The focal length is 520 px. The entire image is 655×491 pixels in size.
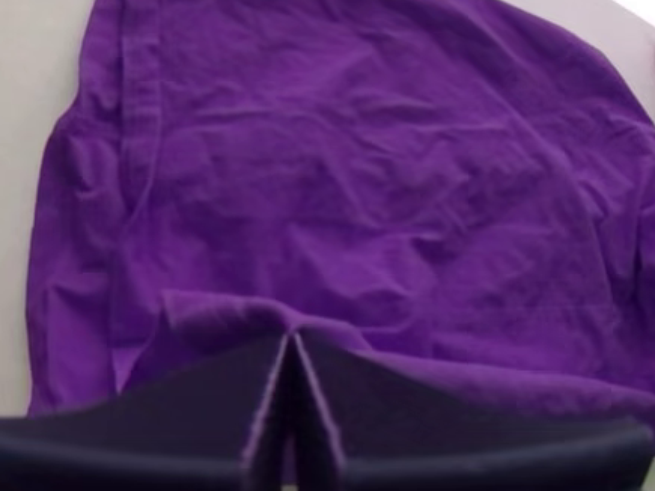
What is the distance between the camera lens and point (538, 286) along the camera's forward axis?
13.10 inches

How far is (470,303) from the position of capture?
0.307 meters

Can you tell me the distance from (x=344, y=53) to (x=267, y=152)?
0.333 ft

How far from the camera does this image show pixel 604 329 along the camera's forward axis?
349 mm

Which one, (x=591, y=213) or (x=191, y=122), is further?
(x=591, y=213)

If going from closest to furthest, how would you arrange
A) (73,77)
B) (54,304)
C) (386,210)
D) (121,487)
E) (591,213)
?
(121,487) < (54,304) < (73,77) < (386,210) < (591,213)

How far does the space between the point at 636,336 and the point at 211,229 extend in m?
0.337

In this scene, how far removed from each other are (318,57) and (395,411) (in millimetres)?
287

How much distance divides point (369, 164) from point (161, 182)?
0.396 feet

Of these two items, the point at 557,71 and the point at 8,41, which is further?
the point at 557,71

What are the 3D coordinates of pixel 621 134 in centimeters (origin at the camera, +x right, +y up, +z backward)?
(26.1, 9.2, -39.9)

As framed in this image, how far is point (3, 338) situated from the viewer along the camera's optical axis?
0.205 meters

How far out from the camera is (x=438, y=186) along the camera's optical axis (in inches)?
12.52

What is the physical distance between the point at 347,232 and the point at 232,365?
20.6 cm

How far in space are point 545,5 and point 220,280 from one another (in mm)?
439

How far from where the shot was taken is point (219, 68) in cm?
28.0

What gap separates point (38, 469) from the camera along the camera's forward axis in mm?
38

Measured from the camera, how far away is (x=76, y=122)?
0.234 metres

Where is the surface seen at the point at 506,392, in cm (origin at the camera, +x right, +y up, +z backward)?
(9.2, -7.5, -24.8)

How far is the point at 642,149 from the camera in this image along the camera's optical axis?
0.395m

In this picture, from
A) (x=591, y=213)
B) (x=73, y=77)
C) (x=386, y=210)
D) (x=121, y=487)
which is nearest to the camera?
(x=121, y=487)

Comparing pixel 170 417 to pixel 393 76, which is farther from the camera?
pixel 393 76

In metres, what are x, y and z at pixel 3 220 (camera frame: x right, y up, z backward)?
(-0.156, 0.010, -0.216)
